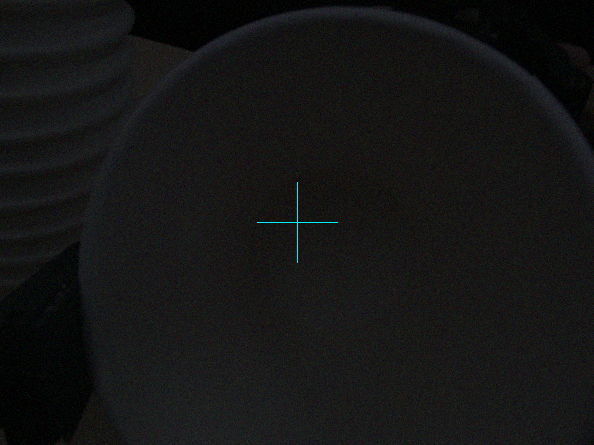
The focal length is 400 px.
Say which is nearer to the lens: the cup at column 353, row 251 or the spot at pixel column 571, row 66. the cup at column 353, row 251
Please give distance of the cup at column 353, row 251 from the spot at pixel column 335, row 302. about 0.018 metres
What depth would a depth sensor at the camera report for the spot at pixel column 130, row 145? about 0.066 metres
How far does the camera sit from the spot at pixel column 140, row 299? about 0.078 metres
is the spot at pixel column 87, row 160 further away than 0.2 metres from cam no
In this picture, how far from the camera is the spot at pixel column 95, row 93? about 0.122 metres
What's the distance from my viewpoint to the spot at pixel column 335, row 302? about 0.131 metres
